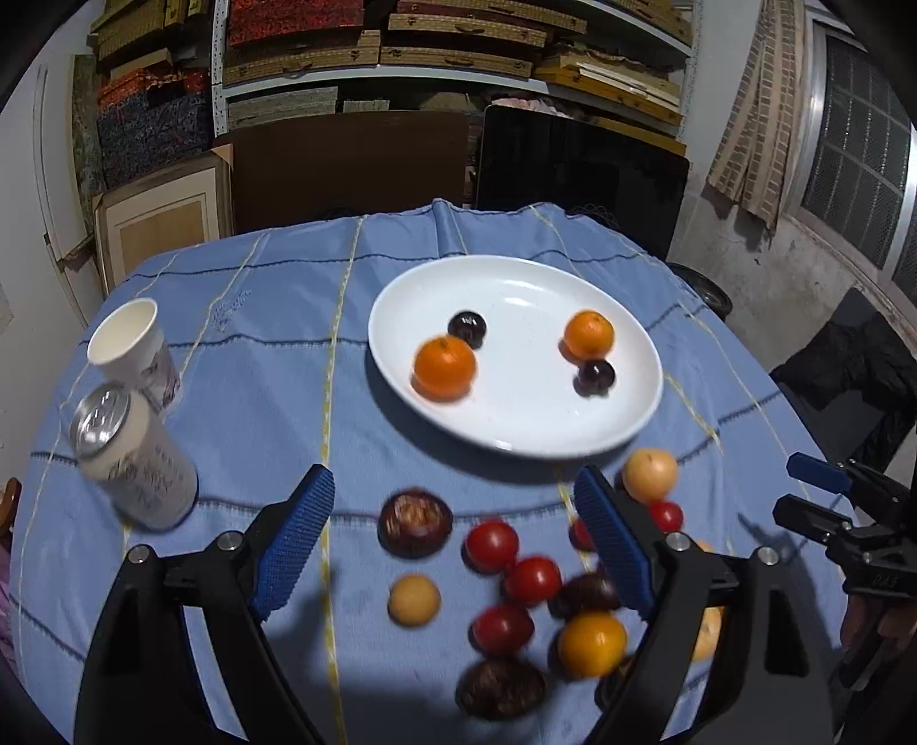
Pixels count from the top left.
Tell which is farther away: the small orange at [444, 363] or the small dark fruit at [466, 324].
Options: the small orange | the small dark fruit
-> the small dark fruit
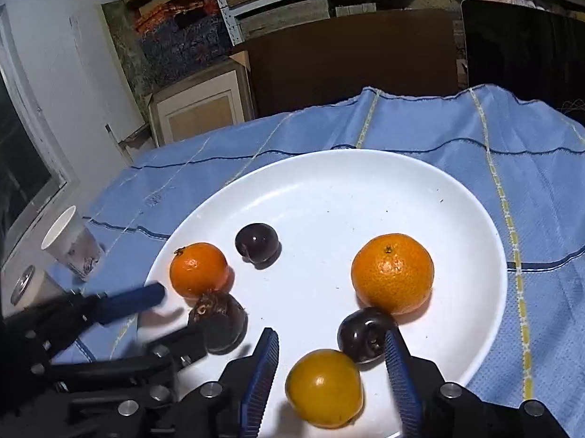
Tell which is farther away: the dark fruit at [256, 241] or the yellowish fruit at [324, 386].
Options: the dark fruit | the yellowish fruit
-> the dark fruit
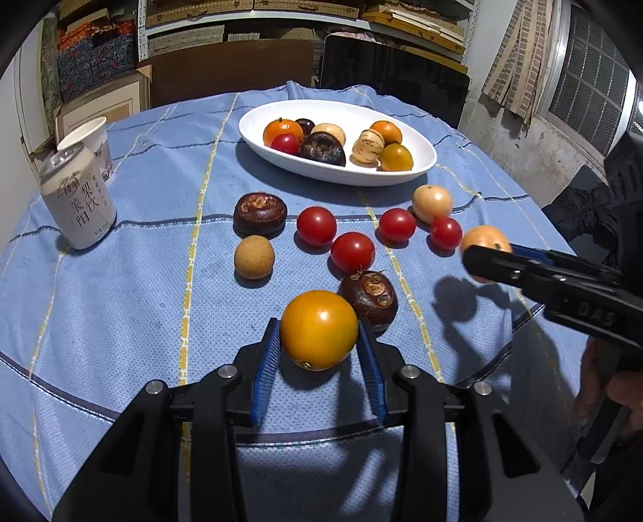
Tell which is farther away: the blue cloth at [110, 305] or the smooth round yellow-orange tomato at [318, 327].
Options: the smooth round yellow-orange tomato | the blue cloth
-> the blue cloth
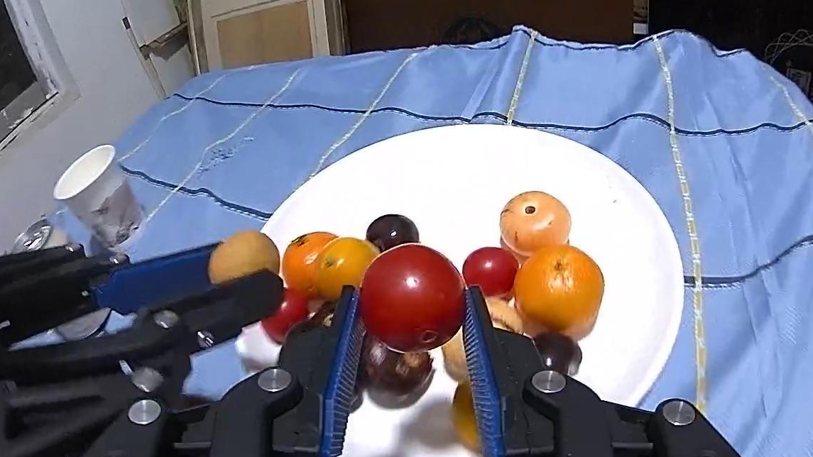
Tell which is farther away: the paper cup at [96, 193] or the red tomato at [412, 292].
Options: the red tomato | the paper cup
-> the paper cup
